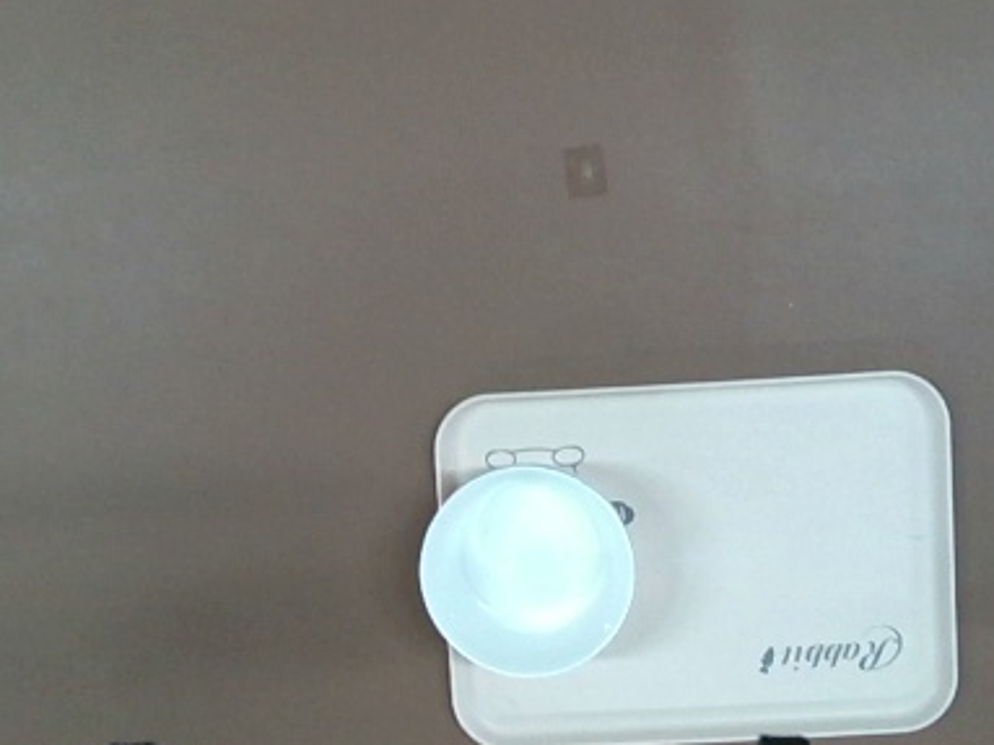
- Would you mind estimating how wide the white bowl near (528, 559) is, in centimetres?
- approximately 11.8 centimetres
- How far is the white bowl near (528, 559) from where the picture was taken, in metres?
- approximately 0.600 metres
